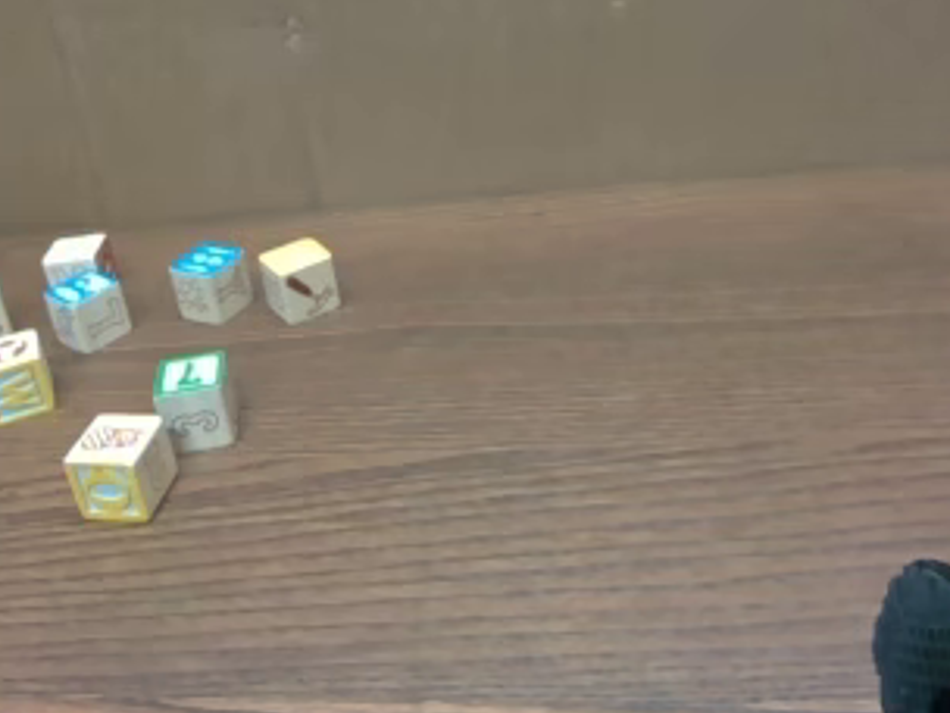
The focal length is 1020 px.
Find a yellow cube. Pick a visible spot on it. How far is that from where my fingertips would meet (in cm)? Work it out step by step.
Where the fingertips would meet: pixel (391, 609), depth ≈ 9.5 cm
Yellow cube: pixel (10, 367), depth ≈ 47.0 cm
Forward = object depth - fingertip depth = 47.0 - 9.5 = 37.5 cm
Right of the fingertips ≈ -17.8 cm
Down from the fingertips ≈ 2.6 cm
Straight-line distance = √(forward² + right² + down²) = √(37.5² + (-17.8)² + 2.6²) = 41.6 cm
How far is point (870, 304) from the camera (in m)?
0.465
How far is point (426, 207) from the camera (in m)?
0.635
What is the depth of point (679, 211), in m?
0.578
